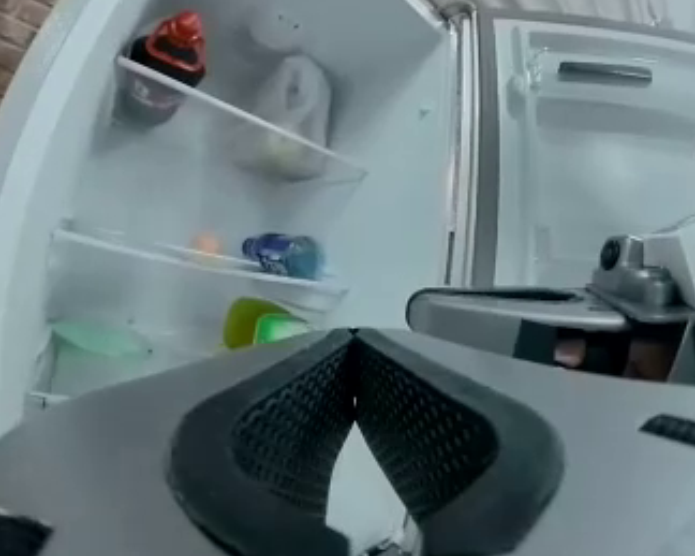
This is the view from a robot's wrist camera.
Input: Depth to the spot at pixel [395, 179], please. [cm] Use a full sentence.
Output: The range from the camera to the spot at pixel [395, 179] is 48.4 cm.
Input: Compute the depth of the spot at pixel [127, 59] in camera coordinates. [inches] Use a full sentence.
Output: The range from the camera to the spot at pixel [127, 59] is 11.1 in.
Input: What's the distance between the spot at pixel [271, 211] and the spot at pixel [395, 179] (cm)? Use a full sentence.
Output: Taking depth into account, the spot at pixel [271, 211] and the spot at pixel [395, 179] are 33.5 cm apart.
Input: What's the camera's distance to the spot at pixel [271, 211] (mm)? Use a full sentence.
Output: The camera is separated from the spot at pixel [271, 211] by 710 mm.
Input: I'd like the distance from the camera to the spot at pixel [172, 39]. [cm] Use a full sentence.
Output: The spot at pixel [172, 39] has a depth from the camera of 26.7 cm.
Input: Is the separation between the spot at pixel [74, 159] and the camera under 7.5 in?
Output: no
